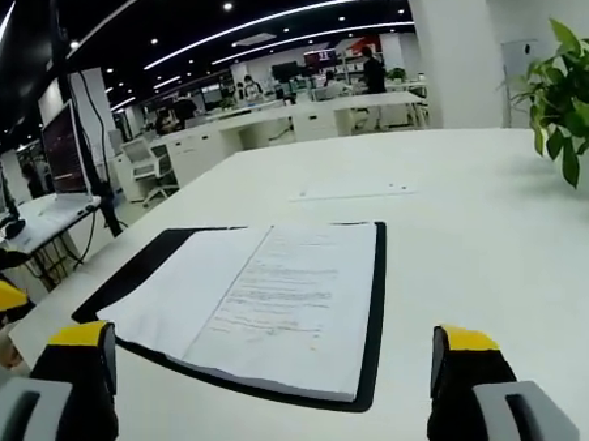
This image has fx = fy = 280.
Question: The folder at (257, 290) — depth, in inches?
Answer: 13.6in.

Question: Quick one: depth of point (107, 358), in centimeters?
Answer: 7.3cm.

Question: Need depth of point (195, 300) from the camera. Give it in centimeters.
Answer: 34.9cm.

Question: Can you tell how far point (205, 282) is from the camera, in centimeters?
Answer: 38.5cm.

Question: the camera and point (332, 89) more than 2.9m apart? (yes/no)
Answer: Yes.

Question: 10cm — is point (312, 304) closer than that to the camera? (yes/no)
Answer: No.

